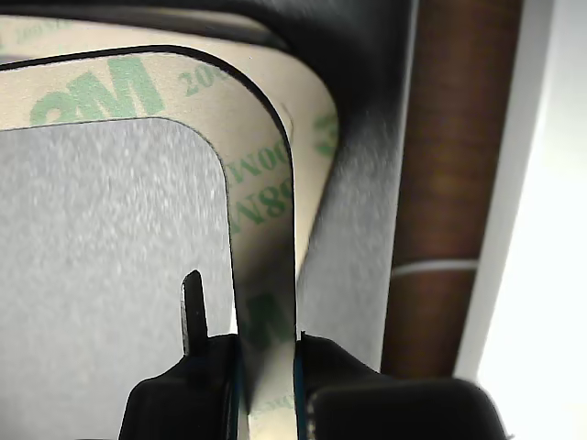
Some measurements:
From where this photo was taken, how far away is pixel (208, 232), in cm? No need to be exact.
Around 17 centimeters.
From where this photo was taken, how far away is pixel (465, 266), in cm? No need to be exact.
Around 50 centimeters.
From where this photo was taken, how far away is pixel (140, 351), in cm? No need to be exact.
Around 20 centimeters.
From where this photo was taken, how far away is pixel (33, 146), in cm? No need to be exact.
Around 16 centimeters.
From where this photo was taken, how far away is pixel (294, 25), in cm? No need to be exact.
Around 14 centimeters.
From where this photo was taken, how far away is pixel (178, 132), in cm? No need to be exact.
Around 16 centimeters.
